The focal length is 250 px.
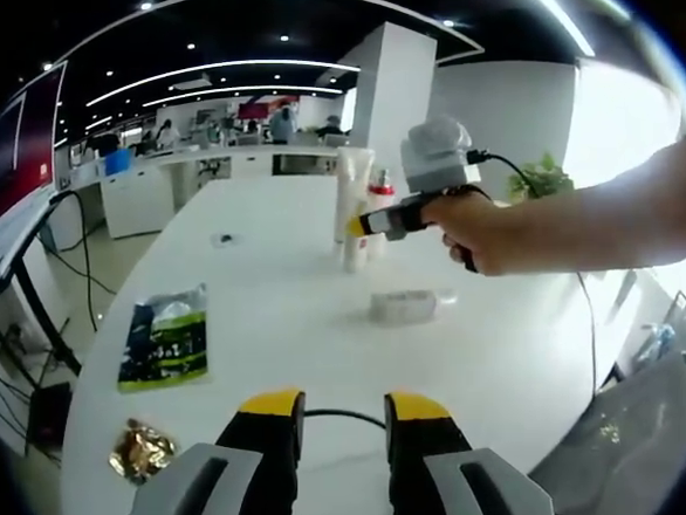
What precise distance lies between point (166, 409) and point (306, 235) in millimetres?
395

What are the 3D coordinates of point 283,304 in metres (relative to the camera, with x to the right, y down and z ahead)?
(-0.075, 0.059, 0.305)

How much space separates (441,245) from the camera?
54.0 cm

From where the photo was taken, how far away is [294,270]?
0.378 meters

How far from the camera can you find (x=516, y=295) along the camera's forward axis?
38.6 cm

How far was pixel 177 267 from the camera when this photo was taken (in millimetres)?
351

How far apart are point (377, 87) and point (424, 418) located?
280.7cm

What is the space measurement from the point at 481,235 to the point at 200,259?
0.413m

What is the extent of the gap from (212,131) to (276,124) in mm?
1765

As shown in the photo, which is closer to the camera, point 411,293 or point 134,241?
point 411,293

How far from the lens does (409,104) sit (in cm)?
231.8

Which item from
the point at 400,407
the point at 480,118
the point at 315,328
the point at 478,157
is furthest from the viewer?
the point at 480,118

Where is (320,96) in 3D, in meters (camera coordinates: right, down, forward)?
(-0.498, -3.517, 4.562)

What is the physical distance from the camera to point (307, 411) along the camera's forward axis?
18.1 cm

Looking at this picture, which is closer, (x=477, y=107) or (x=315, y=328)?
(x=315, y=328)

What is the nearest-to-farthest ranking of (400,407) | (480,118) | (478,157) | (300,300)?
(400,407) < (478,157) < (300,300) < (480,118)

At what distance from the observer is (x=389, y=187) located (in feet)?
1.267

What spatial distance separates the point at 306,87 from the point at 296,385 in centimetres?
589.3

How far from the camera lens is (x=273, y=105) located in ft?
14.335

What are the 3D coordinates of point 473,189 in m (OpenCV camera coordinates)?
(0.132, -0.073, 0.222)

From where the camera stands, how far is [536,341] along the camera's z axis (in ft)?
0.911

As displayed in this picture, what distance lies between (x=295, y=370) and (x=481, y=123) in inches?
126.72
